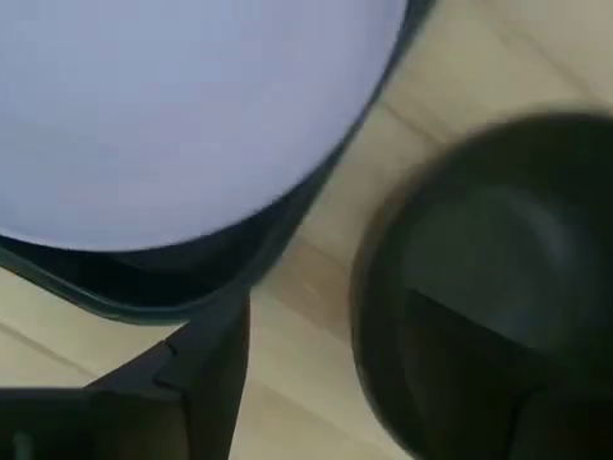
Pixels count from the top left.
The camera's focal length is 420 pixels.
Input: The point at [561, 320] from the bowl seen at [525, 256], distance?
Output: 3.9 centimetres
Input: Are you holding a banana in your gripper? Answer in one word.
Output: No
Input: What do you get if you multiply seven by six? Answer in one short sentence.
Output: Seven times six is forty-two.
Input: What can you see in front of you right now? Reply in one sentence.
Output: I see a pale round plate or lid resting in a dark green container, with a dark bowl beside it on a light wooden surface and my black gripper fingers at the bottom.
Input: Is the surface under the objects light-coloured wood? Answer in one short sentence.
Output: Yes, it looks like light-coloured wood.
